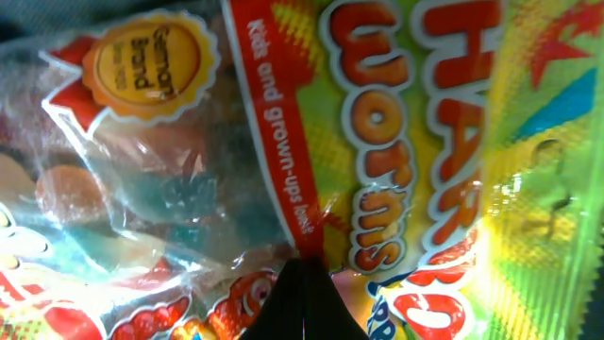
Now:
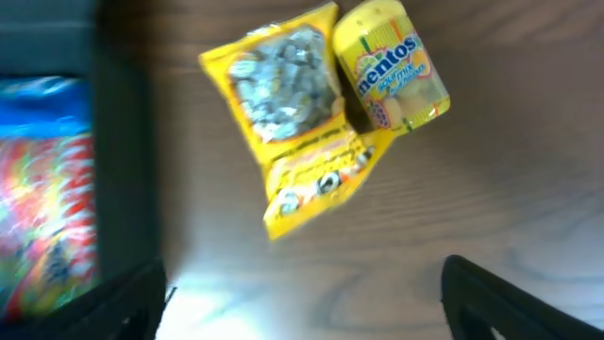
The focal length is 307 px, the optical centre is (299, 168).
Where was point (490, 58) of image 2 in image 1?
out of view
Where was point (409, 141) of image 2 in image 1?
out of view
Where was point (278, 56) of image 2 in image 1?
out of view
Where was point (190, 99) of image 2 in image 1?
out of view
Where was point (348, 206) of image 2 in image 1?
out of view
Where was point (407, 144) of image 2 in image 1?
out of view
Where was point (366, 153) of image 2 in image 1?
out of view
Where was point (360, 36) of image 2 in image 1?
out of view
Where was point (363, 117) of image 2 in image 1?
out of view
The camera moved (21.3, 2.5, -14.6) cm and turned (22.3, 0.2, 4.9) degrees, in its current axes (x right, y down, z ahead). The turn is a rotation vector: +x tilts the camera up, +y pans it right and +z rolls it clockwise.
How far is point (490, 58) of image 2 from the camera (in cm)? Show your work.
Match in image 1: out of view, so can't triangulate
Depth ≈ 27.2 cm
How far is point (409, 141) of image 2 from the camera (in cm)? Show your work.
Match in image 1: out of view, so can't triangulate
Depth ≈ 26.3 cm
